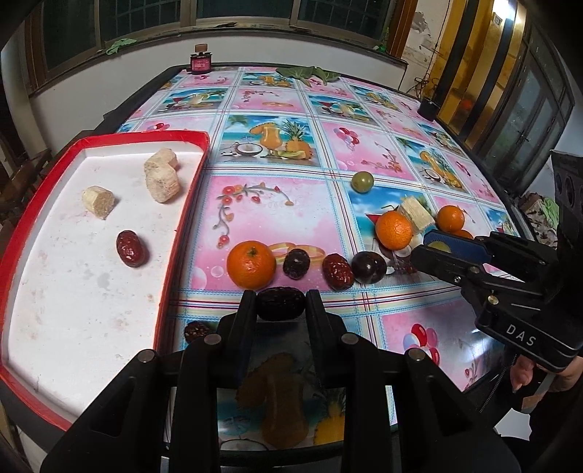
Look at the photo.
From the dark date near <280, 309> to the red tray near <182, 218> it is 4in.
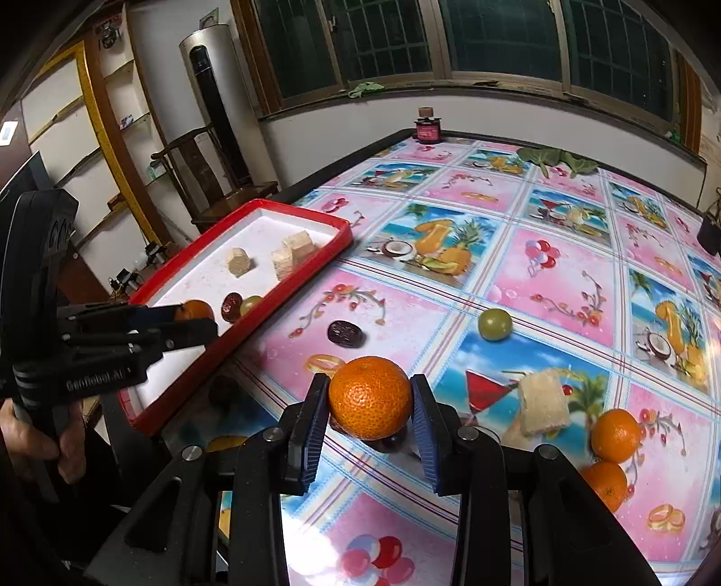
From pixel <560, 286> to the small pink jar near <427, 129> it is 20in.
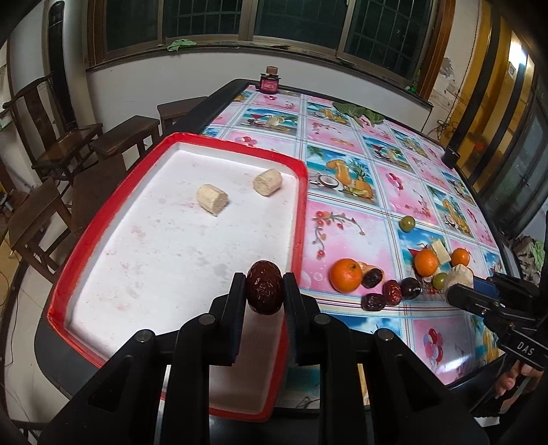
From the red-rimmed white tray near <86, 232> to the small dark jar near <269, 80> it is 24in.
